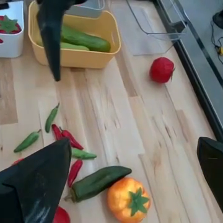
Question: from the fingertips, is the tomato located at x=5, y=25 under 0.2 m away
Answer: no

